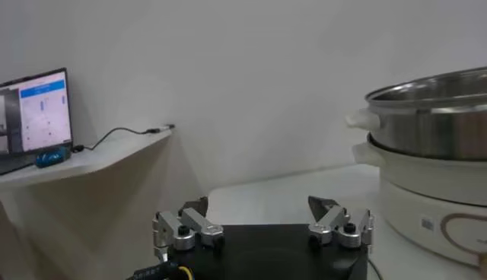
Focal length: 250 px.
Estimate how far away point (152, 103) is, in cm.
76.0
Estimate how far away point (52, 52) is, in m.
0.766
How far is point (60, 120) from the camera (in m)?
0.739
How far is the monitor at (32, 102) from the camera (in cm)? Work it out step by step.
Real size ≈ 22.9 cm
Endpoints: (30, 77), (36, 150)
Size in the image = √((36 − 30)² + (150 − 77)²) = 73 px
Depth = focal length × real size / size in the image = 250 × 22.9 / 73 = 78.4 cm
